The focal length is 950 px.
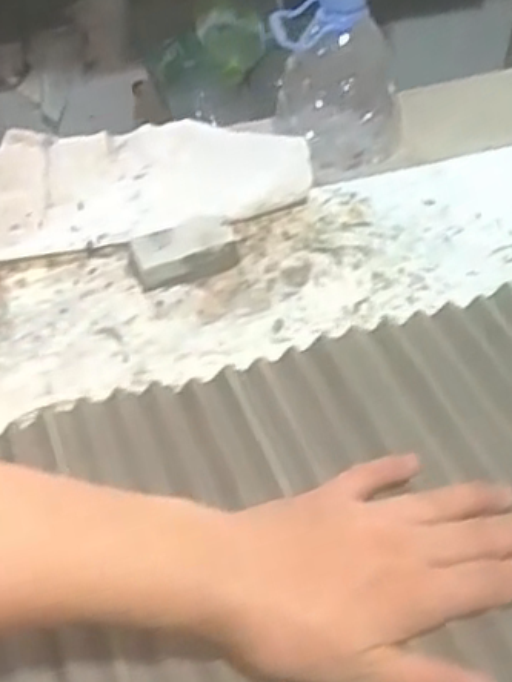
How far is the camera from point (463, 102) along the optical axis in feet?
2.750

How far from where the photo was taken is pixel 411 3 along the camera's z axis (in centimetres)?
175.9

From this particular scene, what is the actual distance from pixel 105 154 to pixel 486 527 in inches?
18.16

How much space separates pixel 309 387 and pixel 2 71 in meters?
1.247

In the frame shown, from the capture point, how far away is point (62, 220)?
0.684m

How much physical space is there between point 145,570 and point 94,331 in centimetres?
29.8

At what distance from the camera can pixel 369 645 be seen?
0.370m

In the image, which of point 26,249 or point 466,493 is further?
point 26,249

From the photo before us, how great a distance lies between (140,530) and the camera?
33.8 centimetres

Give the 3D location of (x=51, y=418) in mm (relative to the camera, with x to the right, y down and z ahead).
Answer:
(-106, 40, 486)

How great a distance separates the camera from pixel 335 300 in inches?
25.42

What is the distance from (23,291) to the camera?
63.8 centimetres

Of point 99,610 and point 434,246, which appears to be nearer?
point 99,610

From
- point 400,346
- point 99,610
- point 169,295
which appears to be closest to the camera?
point 99,610

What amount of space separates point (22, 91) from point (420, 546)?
135.1 centimetres

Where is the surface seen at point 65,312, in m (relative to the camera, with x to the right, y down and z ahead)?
(-0.127, -0.019, 0.622)

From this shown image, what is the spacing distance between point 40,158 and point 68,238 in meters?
0.110

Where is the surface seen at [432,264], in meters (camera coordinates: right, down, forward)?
(0.120, -0.052, 0.669)

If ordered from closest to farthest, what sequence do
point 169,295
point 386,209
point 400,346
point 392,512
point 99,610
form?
point 99,610
point 392,512
point 400,346
point 169,295
point 386,209

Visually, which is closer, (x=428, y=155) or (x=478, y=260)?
(x=478, y=260)

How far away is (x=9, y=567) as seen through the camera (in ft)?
1.001

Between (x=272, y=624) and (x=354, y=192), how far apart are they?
1.445 feet

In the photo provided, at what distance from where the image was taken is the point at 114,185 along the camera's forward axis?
0.732 metres
